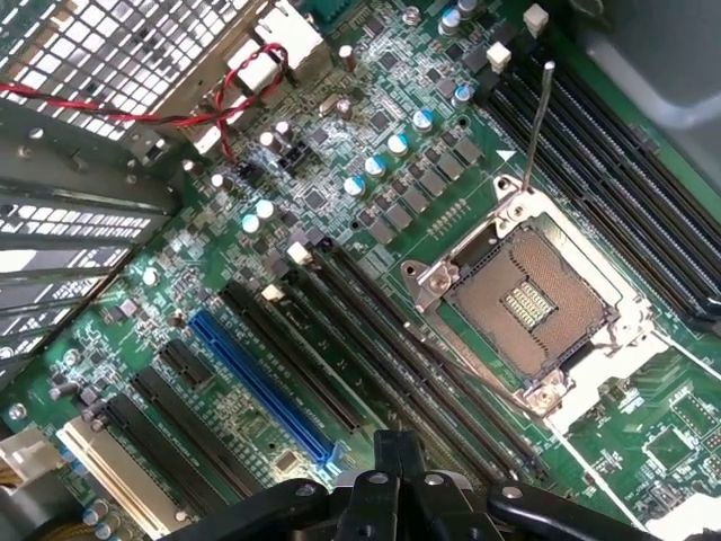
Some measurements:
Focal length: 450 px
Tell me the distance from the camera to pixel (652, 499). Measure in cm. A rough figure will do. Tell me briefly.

Looks like 20 cm.

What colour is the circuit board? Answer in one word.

Green

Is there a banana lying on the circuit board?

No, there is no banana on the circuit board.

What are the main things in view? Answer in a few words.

Motherboard, CPU socket, memory slots, expansion slots, wires, metal case, gripper

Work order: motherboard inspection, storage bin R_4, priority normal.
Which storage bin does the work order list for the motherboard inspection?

The work order lists storage bin R_4.

